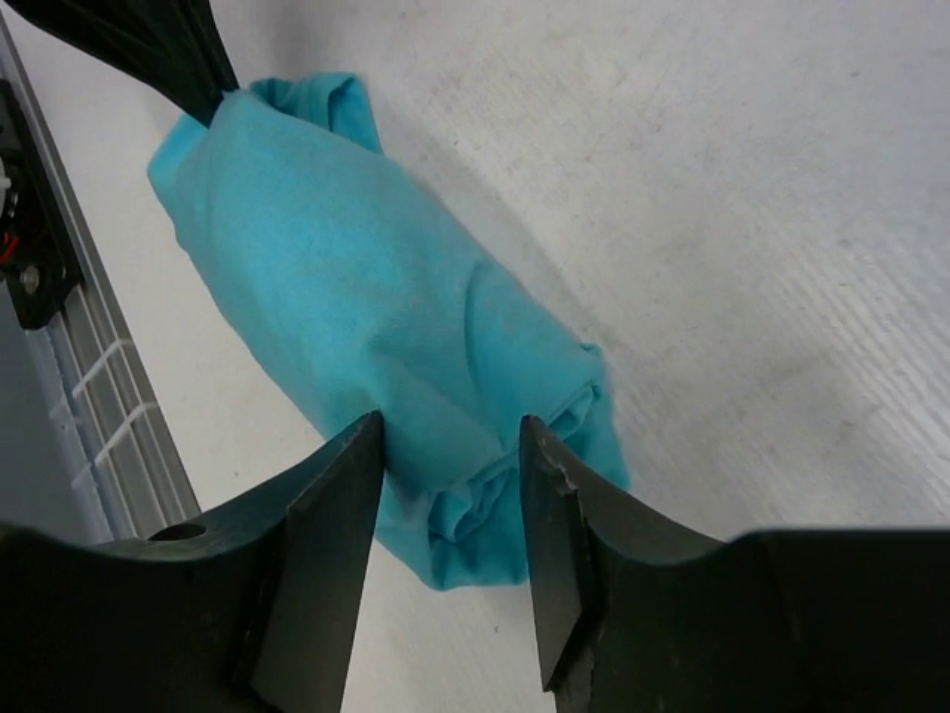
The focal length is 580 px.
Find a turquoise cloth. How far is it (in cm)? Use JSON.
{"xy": [361, 296], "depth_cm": 17.2}
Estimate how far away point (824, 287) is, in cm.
17.7
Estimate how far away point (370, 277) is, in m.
0.175
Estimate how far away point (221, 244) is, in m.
0.194
